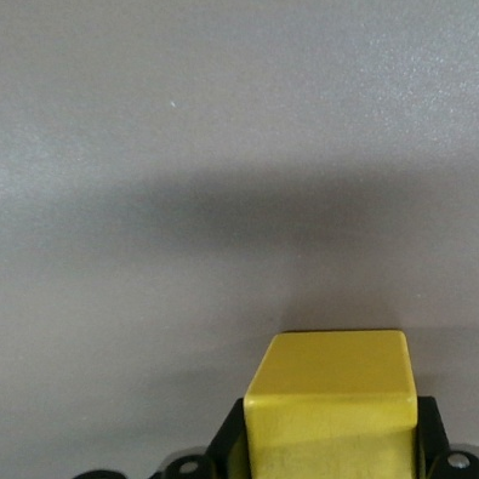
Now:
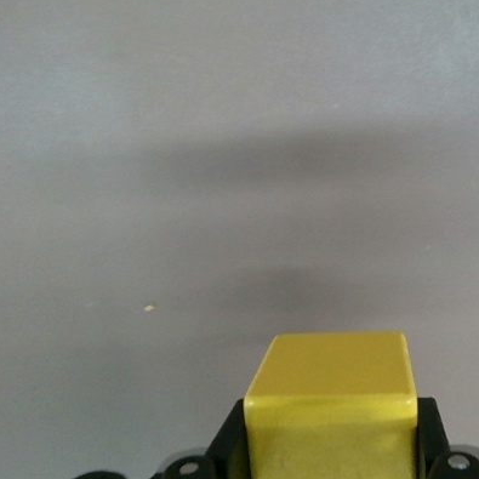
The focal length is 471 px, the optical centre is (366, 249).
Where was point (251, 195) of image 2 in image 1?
[48, 278]
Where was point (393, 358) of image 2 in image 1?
moved
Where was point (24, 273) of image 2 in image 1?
out of view
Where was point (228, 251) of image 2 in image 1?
[23, 376]
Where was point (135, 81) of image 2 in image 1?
out of view
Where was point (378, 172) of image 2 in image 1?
[263, 220]
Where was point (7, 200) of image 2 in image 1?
out of view
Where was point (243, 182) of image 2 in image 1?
[30, 256]
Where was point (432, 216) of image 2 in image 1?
[366, 288]
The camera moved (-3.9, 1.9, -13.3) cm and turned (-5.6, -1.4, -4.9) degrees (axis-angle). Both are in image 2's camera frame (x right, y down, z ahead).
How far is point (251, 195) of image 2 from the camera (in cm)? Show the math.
In image 1: (48, 278)
Lens distortion: small
With the camera's turn undone = (48, 278) rotated by (5.6, 1.4, 4.9) degrees = (65, 205)
Parallax in x = 65 − 251 = -186 px
Pixels from centre = 65 − 366 = -301 px
Depth = (focal length × move right − pixels from centre × move ahead) / parallax = (471 × (-3.9) − (-301) × (-13.3)) / (-186) = (-1836.9 − 4003.3) / (-186) = -5840.2 / (-186) = 31.4 cm
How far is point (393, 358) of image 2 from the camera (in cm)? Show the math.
In image 1: it moved, so can't triangulate
Depth ≈ 15.3 cm
